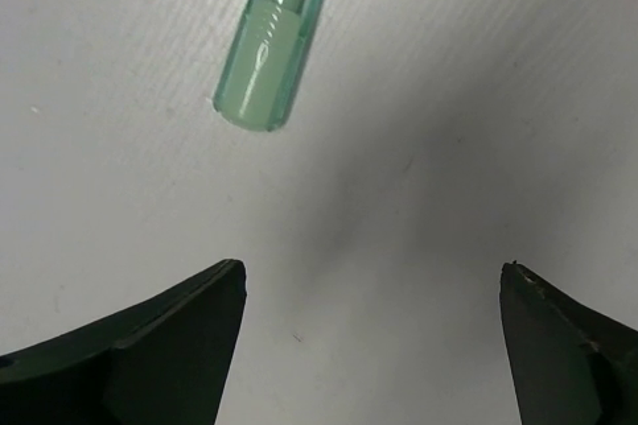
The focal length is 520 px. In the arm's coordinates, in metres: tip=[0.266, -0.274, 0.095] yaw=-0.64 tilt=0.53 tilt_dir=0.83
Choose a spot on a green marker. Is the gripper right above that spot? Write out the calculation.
Green marker: pixel (254, 98)
Spot straight below the gripper: (367, 185)
Gap right in the image ≈ -0.043 m
Gap up in the image ≈ 0.040 m
Image right, in the arm's axes = (cos(yaw), sin(yaw)) = (cos(-0.64), sin(-0.64)) = (0.802, -0.597)
Image up, in the arm's axes = (-sin(yaw), cos(yaw)) = (0.597, 0.802)
Move = gap right × image right + gap up × image up = -0.043 × (0.802, -0.597) + 0.040 × (0.597, 0.802) = (-0.011, 0.058) m
New position = tip + move = (0.266, -0.274) + (-0.011, 0.058) = (0.255, -0.216) m
Distance to move = √((-0.011)² + 0.058²) = 0.059 m
Lined up (within 0.02 m)? 0.059 ≥ 0.02, so no
